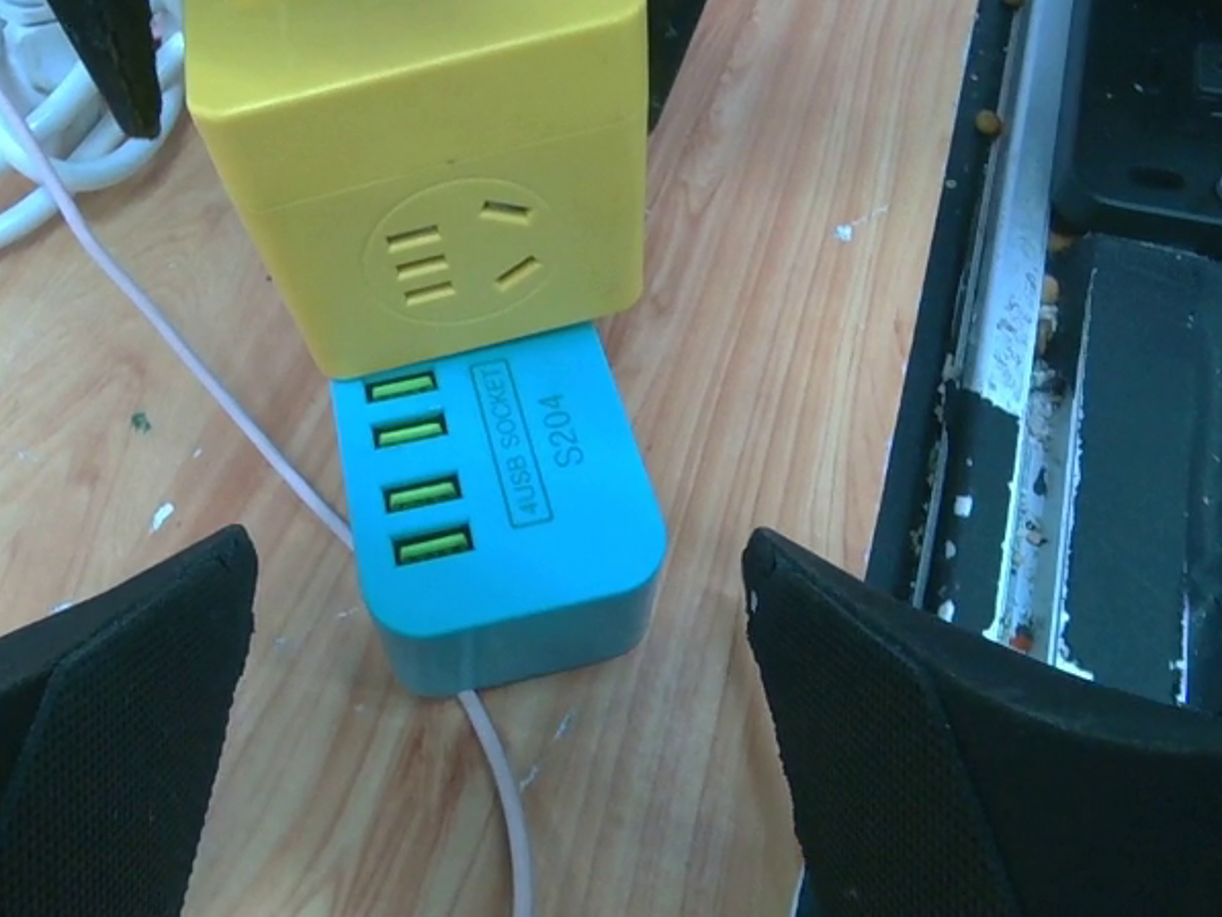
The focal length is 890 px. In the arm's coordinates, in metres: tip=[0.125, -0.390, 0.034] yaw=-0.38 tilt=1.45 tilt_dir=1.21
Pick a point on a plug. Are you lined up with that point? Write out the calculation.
Plug: pixel (506, 516)
Where the gripper would land, going straight down: (496, 544)
Gap right in the image ~ 0.002 m
Gap up in the image ~ 0.000 m
Image right, in the arm's axes = (cos(yaw), sin(yaw)) = (cos(-0.38), sin(-0.38)) = (0.929, -0.371)
Image up, in the arm's axes = (-sin(yaw), cos(yaw)) = (0.371, 0.929)
Move = gap right * image right + gap up * image up = 0.002 * (0.929, -0.371) + 0.000 * (0.371, 0.929) = (0.002, -0.001) m
Goal = tip + move = (0.125, -0.390) + (0.002, -0.001) = (0.127, -0.391) m
Length of the move = sqrt(0.002**2 + (-0.001)**2) = 0.002 m
Lined up (within 0.02 m)? 0.002 < 0.02, so yes
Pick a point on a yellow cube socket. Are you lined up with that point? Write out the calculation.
Yellow cube socket: pixel (416, 66)
Where the gripper would land, going straight down: (496, 544)
Gap right in the image ~ -0.002 m
Gap up in the image ~ 0.029 m
Image right, in the arm's axes = (cos(yaw), sin(yaw)) = (cos(-0.38), sin(-0.38)) = (0.929, -0.371)
Image up, in the arm's axes = (-sin(yaw), cos(yaw)) = (0.371, 0.929)
Move = gap right * image right + gap up * image up = -0.002 * (0.929, -0.371) + 0.029 * (0.371, 0.929) = (0.009, 0.028) m
Goal = tip + move = (0.125, -0.390) + (0.009, 0.028) = (0.134, -0.362) m
Length of the move = sqrt(0.009**2 + 0.028**2) = 0.029 m
Lined up (within 0.02 m)? 0.029 >= 0.02, so no
